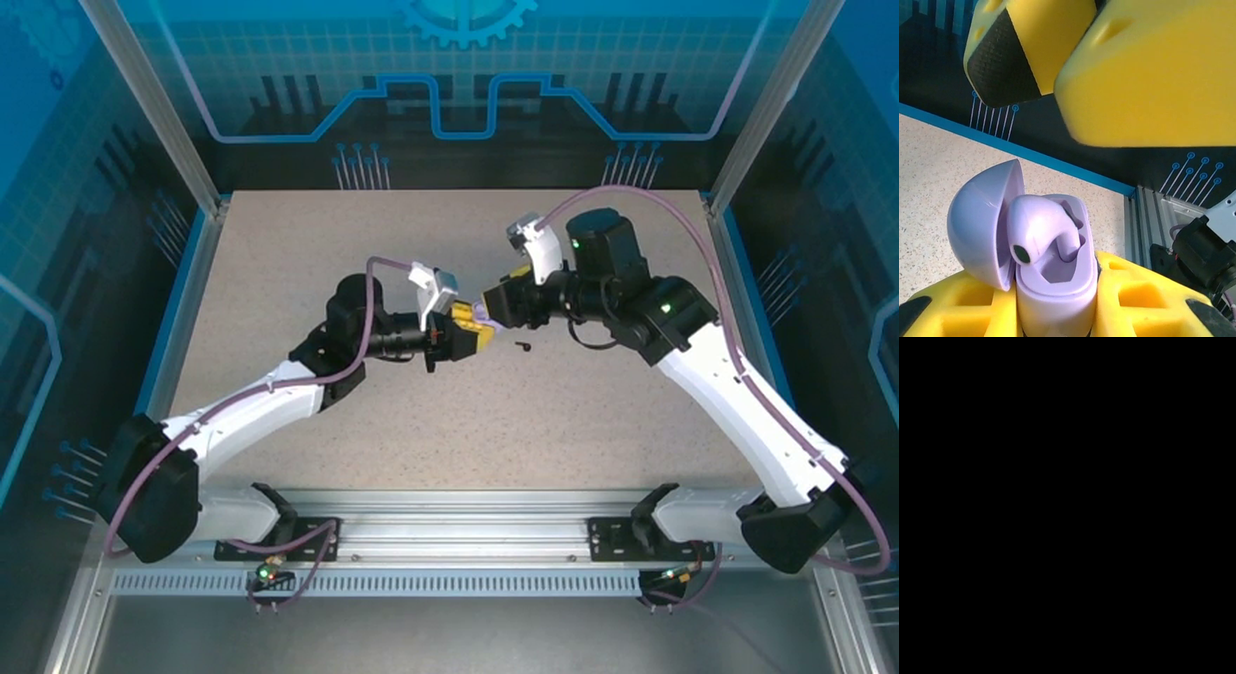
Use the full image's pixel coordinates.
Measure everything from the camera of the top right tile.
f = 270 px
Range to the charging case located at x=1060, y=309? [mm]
It's 60mm away.
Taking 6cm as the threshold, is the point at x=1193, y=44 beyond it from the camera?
No.
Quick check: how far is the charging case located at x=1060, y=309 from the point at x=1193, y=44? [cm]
Roughly 5.6cm in a straight line.
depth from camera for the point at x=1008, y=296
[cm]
6.2cm.
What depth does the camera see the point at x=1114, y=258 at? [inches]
3.1in from the camera.
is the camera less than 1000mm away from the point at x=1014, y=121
Yes.
